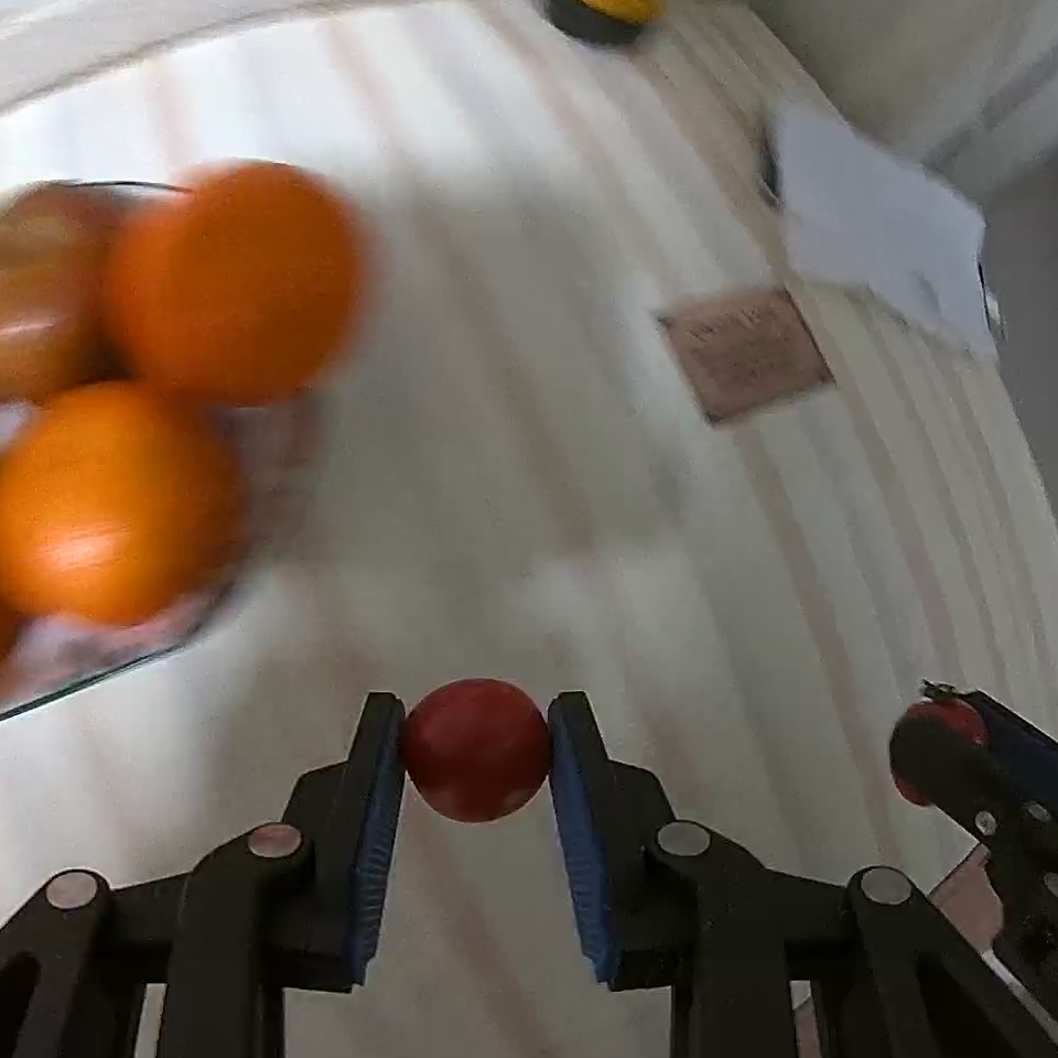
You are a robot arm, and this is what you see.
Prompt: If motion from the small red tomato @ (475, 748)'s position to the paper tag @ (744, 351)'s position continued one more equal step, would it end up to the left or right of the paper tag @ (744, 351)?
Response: right

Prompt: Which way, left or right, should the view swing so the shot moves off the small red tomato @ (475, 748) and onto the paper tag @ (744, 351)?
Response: right

